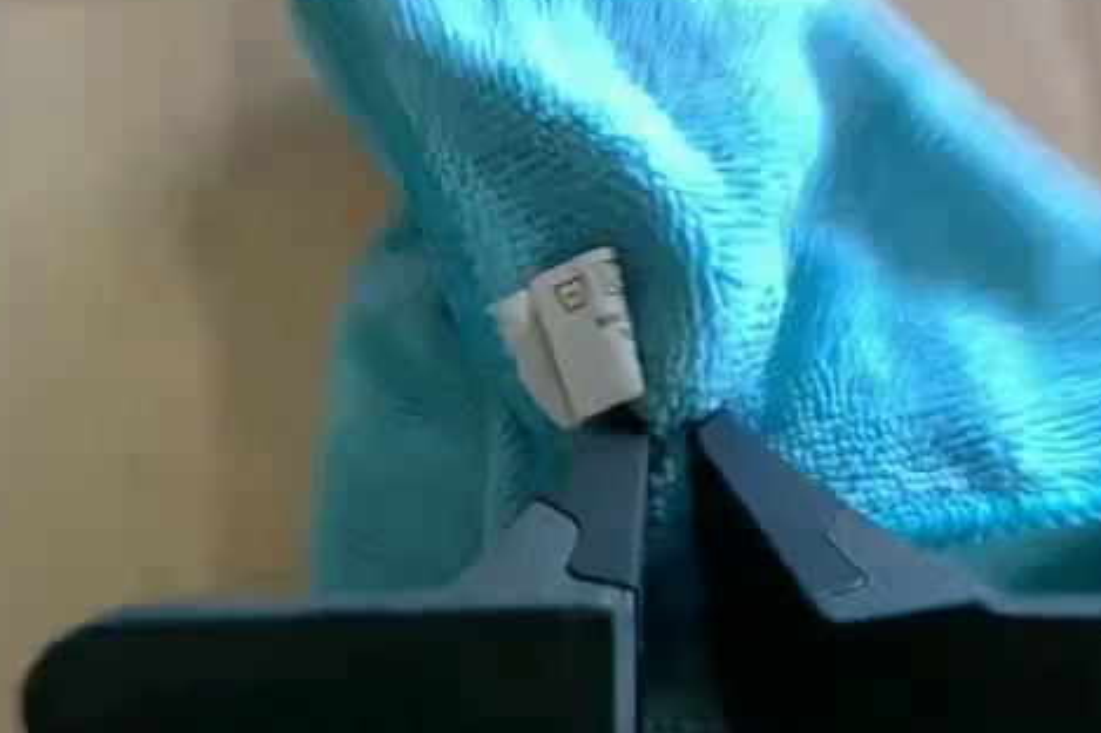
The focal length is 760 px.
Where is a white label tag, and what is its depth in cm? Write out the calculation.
Pixel: (581, 337)
Opposite edges: (548, 271), (609, 410)
Apparent span = √((609 - 548)² + (410 - 271)²) = 152 px
True span ≈ 2.1 cm
Depth = focal length × true span / apparent span = 760 × 2.1 / 152 = 10.5 cm
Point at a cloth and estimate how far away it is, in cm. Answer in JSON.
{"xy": [667, 398], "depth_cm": 9.8}
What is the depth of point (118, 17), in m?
0.144
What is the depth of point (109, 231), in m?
0.133
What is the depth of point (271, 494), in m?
0.124
